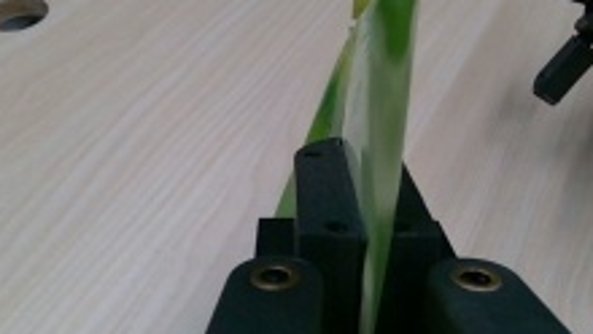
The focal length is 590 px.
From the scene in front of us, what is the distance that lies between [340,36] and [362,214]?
383mm

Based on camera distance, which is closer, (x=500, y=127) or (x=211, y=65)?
(x=500, y=127)

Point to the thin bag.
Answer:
(389, 41)

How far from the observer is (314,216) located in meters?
0.089

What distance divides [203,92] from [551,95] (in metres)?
0.226

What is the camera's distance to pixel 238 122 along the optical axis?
1.276ft

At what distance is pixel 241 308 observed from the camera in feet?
0.229

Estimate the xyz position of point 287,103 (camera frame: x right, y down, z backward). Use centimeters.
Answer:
(-0.6, -4.3, -40.3)

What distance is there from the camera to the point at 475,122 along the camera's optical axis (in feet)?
1.301

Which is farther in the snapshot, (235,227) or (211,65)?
(211,65)

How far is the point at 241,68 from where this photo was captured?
0.426 m

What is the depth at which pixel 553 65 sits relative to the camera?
351 mm

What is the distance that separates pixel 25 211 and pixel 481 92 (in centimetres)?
30.8

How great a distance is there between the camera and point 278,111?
397mm

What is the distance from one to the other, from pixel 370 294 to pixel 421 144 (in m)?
0.307

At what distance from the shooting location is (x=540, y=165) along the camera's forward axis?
1.220 ft

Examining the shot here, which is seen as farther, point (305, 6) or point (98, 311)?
point (305, 6)

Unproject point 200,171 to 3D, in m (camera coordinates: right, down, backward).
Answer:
(-0.058, 0.003, -0.359)
